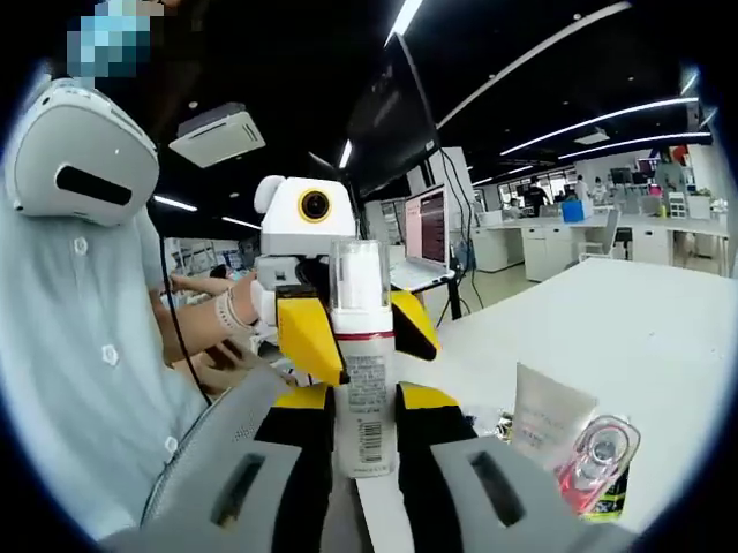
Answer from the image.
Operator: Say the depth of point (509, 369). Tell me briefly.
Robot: Close to 35.5 cm.
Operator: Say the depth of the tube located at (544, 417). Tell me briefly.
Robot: Close to 9.2 cm.
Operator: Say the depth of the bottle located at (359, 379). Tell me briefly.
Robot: Close to 9.8 cm.
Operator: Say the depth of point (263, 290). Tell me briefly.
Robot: Close to 14.0 cm.
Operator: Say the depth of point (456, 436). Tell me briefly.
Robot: Close to 6.1 cm.
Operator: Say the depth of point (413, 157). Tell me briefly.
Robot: Close to 51.7 cm.
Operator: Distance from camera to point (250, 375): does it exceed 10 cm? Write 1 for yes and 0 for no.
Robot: 1
